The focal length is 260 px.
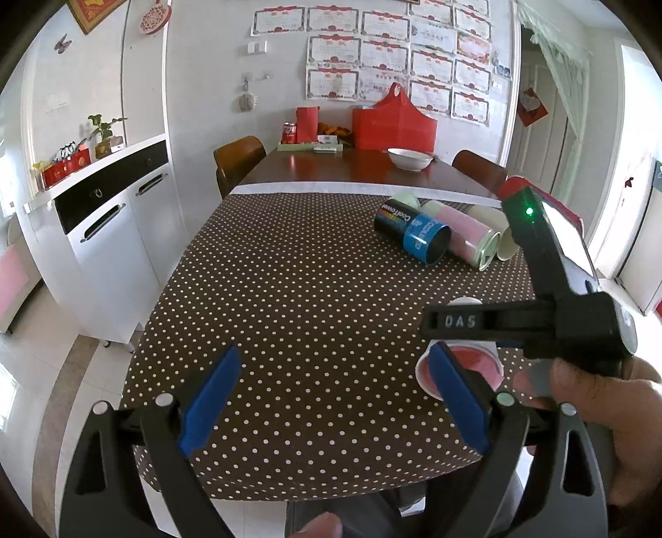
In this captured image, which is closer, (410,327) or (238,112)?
(410,327)

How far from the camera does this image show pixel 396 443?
16.6 centimetres

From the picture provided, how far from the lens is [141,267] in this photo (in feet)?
3.395

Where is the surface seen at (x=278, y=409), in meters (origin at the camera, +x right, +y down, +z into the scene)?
(-0.045, 0.114, 0.189)

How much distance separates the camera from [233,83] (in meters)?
1.008

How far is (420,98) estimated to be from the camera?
1.110 meters

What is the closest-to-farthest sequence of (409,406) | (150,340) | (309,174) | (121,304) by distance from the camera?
(409,406)
(150,340)
(309,174)
(121,304)

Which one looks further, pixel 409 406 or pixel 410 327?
pixel 410 327

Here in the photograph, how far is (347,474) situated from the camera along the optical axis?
5.93 inches

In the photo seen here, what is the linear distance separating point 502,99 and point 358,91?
3.119 feet

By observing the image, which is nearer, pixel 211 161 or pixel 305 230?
pixel 305 230

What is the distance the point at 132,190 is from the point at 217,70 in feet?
2.588

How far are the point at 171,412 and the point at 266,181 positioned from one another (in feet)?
2.171

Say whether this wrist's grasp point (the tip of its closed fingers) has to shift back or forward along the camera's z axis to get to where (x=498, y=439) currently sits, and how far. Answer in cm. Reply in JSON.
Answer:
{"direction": "back", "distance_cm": 8.3}

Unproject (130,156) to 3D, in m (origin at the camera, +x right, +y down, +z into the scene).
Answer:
(-0.952, -0.559, 0.819)

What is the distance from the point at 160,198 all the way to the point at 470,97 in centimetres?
190.1

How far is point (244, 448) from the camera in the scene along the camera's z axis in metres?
0.159

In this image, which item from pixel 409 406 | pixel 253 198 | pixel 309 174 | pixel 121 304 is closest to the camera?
pixel 409 406

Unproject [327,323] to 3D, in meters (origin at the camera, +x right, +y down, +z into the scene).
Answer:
(-0.005, 0.052, 0.267)

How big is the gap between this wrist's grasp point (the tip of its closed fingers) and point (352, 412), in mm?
103

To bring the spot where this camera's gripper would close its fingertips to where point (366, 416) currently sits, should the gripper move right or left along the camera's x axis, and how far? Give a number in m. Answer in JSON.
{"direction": "right", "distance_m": 0.030}

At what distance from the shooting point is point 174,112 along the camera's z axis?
3.434 ft

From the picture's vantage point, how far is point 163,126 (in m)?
1.060

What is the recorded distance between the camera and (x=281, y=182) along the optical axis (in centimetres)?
63.1

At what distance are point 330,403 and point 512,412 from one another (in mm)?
166

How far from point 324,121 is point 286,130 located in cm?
26.0

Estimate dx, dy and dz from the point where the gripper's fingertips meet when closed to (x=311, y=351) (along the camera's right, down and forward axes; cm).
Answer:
(-1.9, 4.0, 10.8)
